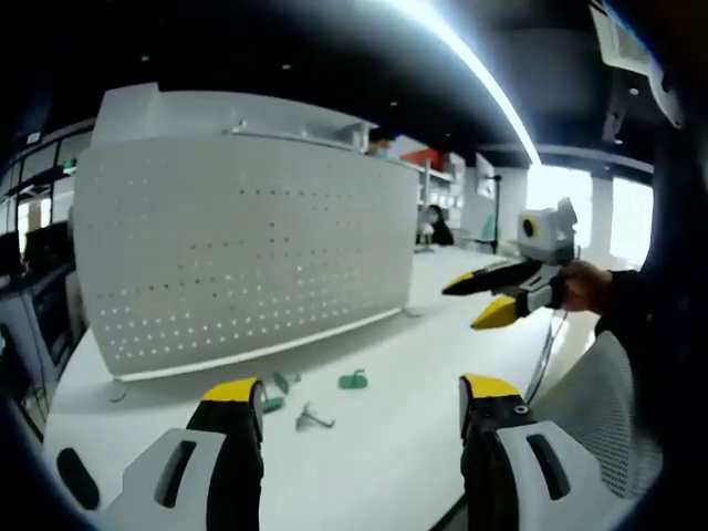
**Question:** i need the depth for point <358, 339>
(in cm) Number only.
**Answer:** 47.1

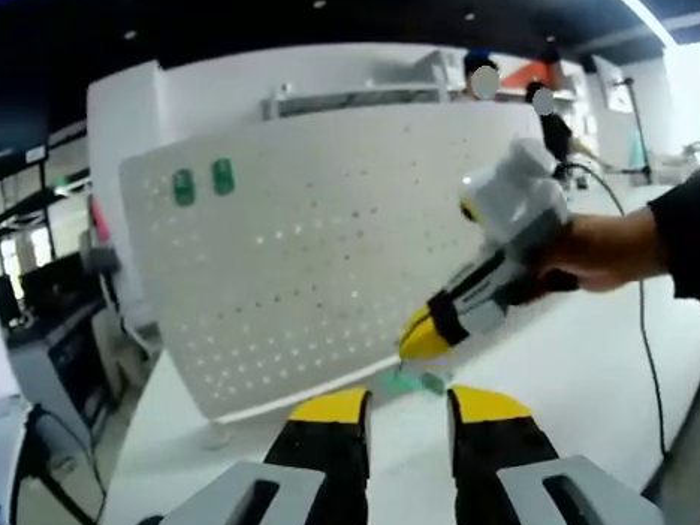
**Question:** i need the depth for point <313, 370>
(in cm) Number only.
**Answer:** 42.7

